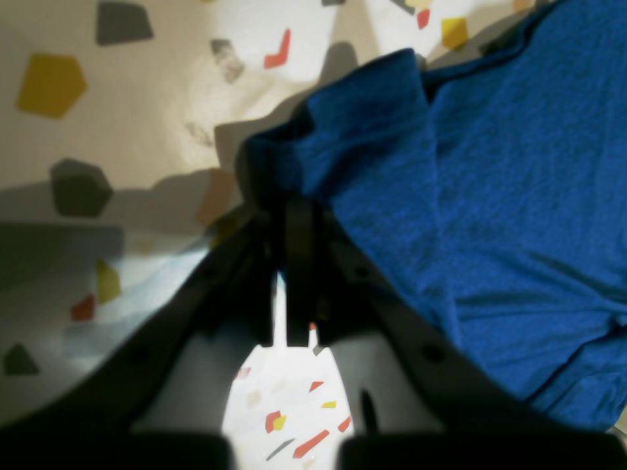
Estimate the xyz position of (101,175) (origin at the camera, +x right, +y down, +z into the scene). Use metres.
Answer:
(-0.053, -0.015, 0.086)

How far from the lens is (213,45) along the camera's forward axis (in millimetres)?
90

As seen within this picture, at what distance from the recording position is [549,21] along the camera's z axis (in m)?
0.156

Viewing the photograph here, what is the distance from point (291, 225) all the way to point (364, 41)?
0.210 feet

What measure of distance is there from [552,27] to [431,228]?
0.103 metres

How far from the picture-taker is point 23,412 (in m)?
0.093

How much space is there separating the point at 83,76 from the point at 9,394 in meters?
0.086

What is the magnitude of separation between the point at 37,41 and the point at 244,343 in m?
0.085

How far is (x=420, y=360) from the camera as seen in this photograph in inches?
2.48

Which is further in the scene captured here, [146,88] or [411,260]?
[411,260]

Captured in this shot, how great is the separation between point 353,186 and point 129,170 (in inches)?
2.75

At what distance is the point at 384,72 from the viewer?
0.116 meters

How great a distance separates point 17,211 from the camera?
0.256 feet

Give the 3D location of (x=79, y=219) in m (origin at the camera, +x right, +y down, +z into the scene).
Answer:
(-0.059, -0.004, 0.086)

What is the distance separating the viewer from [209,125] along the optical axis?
9.6 cm

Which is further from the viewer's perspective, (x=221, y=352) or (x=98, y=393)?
(x=221, y=352)

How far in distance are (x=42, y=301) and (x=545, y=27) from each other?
20.9cm

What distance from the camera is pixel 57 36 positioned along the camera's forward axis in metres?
0.072

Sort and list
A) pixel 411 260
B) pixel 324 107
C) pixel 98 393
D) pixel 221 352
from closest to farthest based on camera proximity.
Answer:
pixel 98 393
pixel 221 352
pixel 324 107
pixel 411 260

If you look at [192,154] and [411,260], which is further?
[411,260]

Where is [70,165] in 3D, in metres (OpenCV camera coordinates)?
(-0.058, -0.017, 0.081)

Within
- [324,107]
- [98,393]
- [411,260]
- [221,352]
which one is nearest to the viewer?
[98,393]

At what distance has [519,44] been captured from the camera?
0.495 feet
